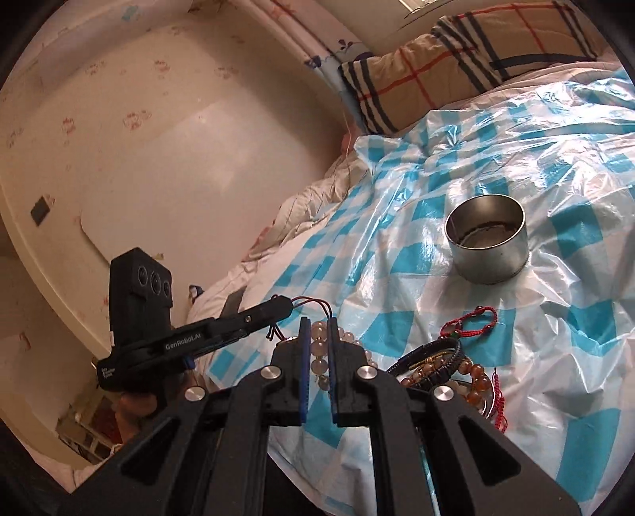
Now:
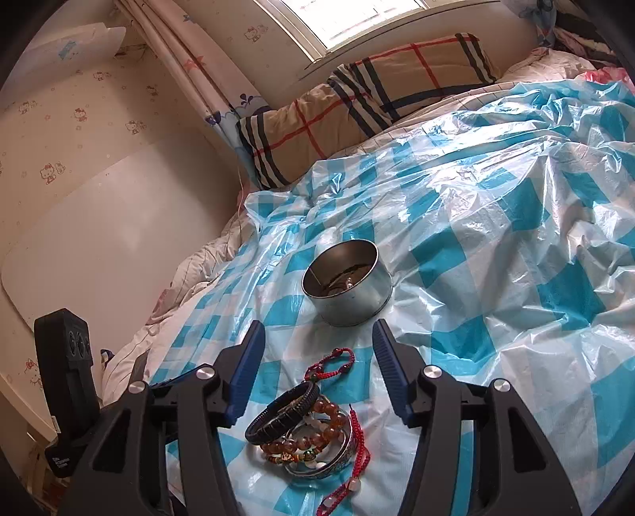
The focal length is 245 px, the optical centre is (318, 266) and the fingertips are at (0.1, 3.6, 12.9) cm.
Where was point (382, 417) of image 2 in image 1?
[524, 386]
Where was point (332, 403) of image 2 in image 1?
[478, 365]
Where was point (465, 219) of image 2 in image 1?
[603, 198]
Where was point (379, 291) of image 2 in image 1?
[520, 253]
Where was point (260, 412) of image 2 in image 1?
[388, 366]
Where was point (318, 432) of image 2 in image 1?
[460, 394]
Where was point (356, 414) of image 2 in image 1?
[498, 379]
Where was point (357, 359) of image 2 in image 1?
[499, 321]
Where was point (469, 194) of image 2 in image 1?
[600, 173]
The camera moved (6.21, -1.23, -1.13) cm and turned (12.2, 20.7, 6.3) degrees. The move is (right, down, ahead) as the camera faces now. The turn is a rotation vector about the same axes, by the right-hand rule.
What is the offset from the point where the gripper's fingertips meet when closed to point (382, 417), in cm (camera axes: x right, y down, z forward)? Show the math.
Same point in image 1: (524, 386)
Lens distortion: too large to triangulate
Depth ≈ 14.5 cm
Right of the camera ≈ 4.5 cm
Down from the camera ≈ 10.7 cm
From the fingertips = (right, down, depth) − fingertips = (4.5, 10.7, 14.5) − (0.1, 3.6, 12.9) = (4.4, 7.1, 1.6) cm
Would the fingertips close on that exact spot? no
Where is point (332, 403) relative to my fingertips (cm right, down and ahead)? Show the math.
Same point in image 1: (478, 365)
Lens distortion: too large to triangulate
Depth ≈ 16.9 cm
Right of the camera ≈ 1.0 cm
Down from the camera ≈ 10.7 cm
From the fingertips = (right, down, depth) − fingertips = (1.0, 10.7, 16.9) − (0.1, 3.6, 12.9) = (0.9, 7.1, 4.0) cm
Would the fingertips close on that exact spot? no
